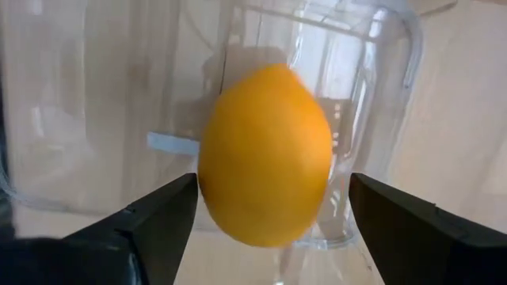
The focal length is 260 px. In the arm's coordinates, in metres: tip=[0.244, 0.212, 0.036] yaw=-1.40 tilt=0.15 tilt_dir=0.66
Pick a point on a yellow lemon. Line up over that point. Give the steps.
Yellow lemon: at (265, 154)
Going straight down, the gripper lands at: (276, 186)
Offset right in the picture ~ -0.004 m
Offset up in the picture ~ 0.016 m
Picture right, in the arm's axes = (cos(yaw), sin(yaw)) = (cos(-1.40), sin(-1.40)) = (0.170, -0.985)
Picture up, in the arm's axes = (-sin(yaw), cos(yaw)) = (0.985, 0.170)
Move = offset right * picture right + offset up * picture up = -0.004 * (0.170, -0.985) + 0.016 * (0.985, 0.170) = (0.015, 0.007) m
New position = tip + move = (0.244, 0.212) + (0.015, 0.007) = (0.259, 0.219) m
Length of the move = sqrt(0.015**2 + 0.007**2) = 0.017 m
Lined up to begin with (within 0.02 m)? 0.017 < 0.02, so yes
